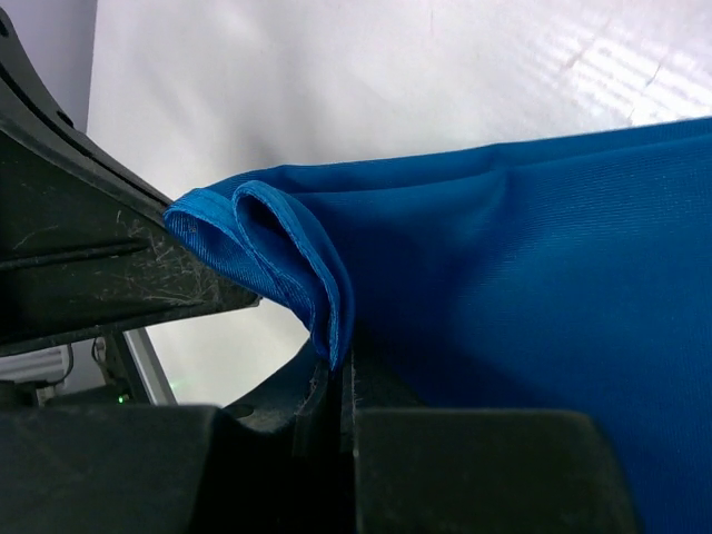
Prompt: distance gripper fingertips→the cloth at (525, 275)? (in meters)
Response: 0.06

